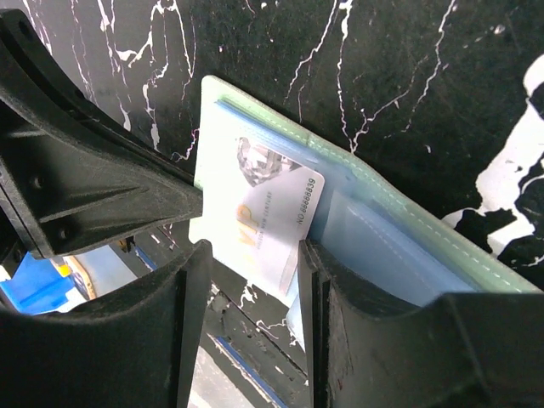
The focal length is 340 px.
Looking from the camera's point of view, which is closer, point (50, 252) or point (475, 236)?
point (475, 236)

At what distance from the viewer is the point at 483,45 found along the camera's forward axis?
80mm

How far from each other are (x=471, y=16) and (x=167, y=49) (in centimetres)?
13.1

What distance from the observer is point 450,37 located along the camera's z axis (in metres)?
0.084

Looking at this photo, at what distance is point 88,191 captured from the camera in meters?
0.158

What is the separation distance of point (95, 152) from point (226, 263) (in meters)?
0.088

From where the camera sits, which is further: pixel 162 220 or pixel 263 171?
pixel 162 220

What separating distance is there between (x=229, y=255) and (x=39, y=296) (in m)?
0.742

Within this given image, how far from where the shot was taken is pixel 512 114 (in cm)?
8.3

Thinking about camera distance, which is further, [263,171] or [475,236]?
[263,171]

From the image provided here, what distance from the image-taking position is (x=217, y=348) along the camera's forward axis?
1.002ft

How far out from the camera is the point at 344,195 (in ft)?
0.399

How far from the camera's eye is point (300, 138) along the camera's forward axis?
0.127 meters

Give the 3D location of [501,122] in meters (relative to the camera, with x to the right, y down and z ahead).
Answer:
(0.059, -0.022, 0.085)

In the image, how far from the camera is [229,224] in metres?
0.171

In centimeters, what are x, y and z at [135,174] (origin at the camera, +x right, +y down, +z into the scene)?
(-6.5, -1.5, 15.8)

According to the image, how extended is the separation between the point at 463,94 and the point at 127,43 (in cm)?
17.0

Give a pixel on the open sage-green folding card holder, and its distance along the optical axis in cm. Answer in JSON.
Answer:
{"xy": [382, 234], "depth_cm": 11.4}
